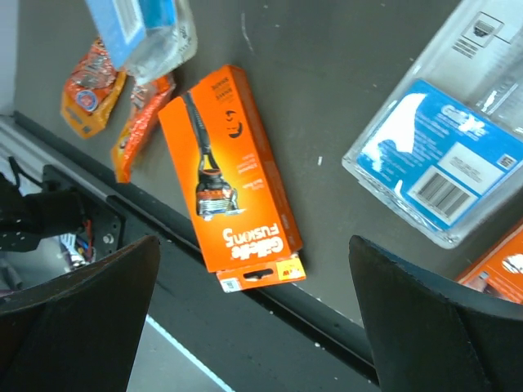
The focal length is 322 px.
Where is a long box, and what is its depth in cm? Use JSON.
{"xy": [230, 180], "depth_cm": 29.7}
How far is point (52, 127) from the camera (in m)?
0.49
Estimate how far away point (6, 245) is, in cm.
36.7
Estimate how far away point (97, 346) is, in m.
0.09
